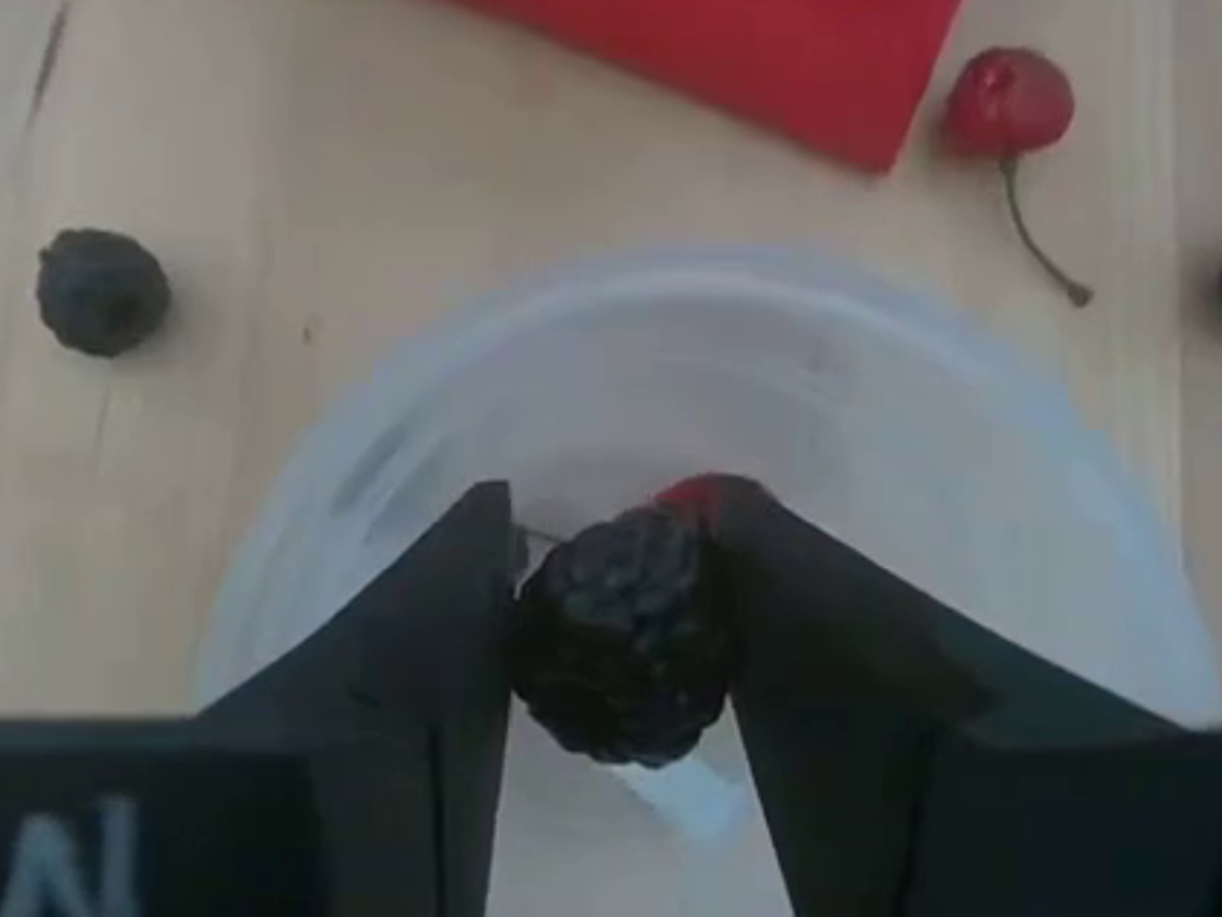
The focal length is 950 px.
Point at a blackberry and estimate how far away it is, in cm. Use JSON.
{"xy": [622, 642], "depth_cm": 9.3}
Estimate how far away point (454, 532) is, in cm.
9.4
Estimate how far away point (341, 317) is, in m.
0.193
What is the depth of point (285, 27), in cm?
20.3
